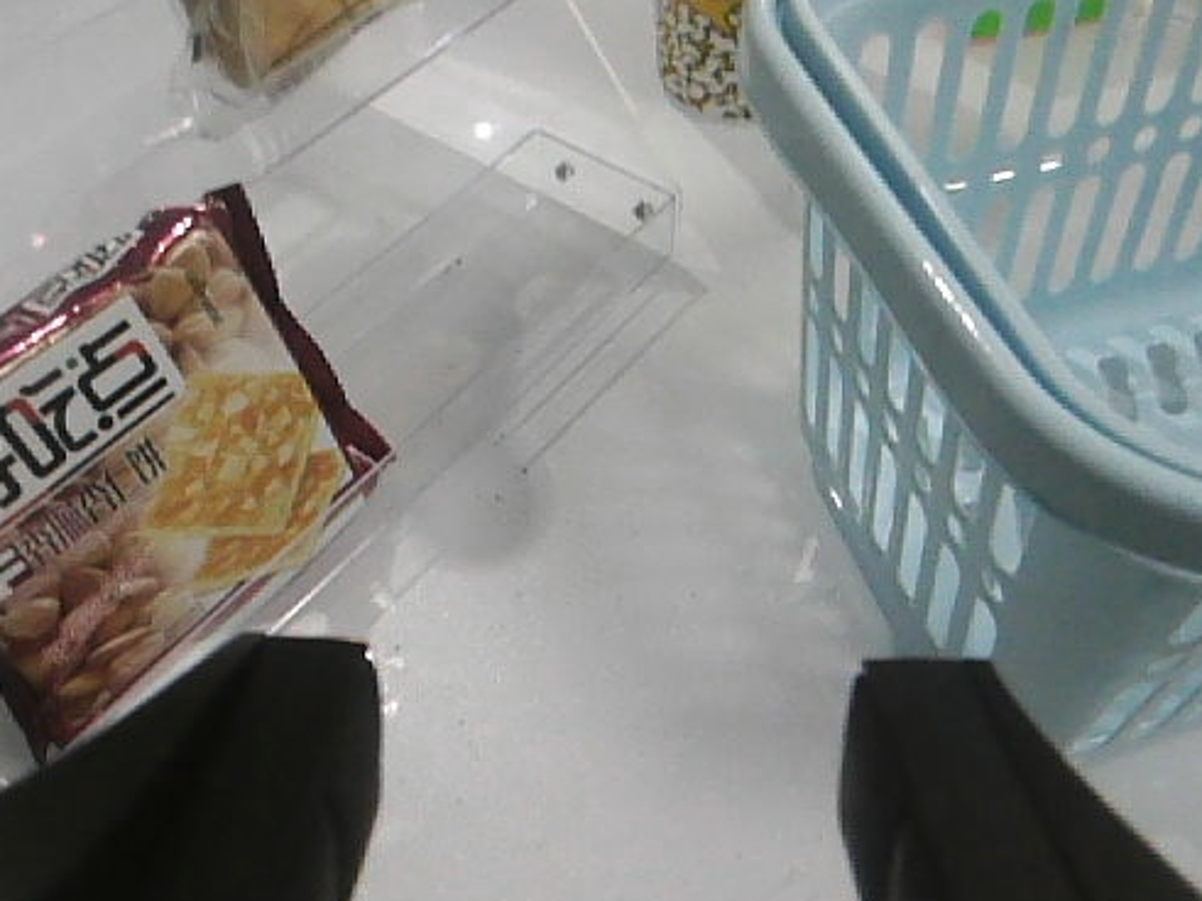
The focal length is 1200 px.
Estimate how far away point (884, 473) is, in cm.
38.2
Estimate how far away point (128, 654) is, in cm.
37.3
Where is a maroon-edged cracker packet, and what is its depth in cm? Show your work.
Position in the image: (143, 444)
Endpoints: (9, 312), (219, 614)
Size in pixels = sqrt((219 - 9)^2 + (614 - 312)^2) = 368 px
Physical size ≈ 11.4 cm
Distance = focal length * physical size / size in pixels = 1200 * 11.4 / 368 = 37.2 cm
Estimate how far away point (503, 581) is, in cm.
42.9
